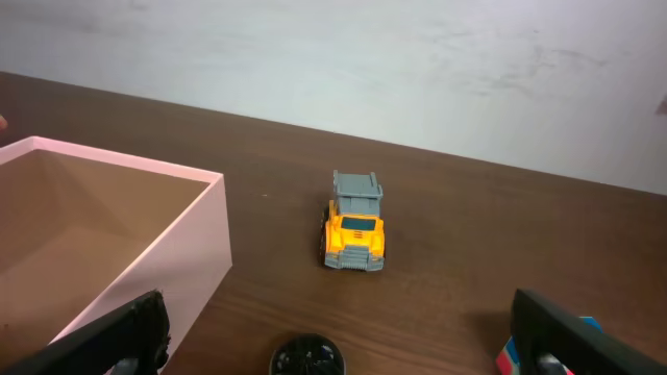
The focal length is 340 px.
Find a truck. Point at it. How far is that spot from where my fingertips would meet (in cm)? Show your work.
Where the fingertips would meet: pixel (329, 310), depth ≈ 9.5 cm
Truck: pixel (352, 224), depth ≈ 32.5 cm
Ahead = object depth - fingertip depth = 32.5 - 9.5 = 23.0 cm
Right of the fingertips ≈ 2.2 cm
Down from the fingertips ≈ 0.2 cm
Distance = √(ahead² + right² + down²) = √(23.0² + 2.2² + 0.2²) = 23.1 cm
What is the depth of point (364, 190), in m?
0.340
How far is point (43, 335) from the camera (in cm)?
25.1
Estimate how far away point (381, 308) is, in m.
0.302
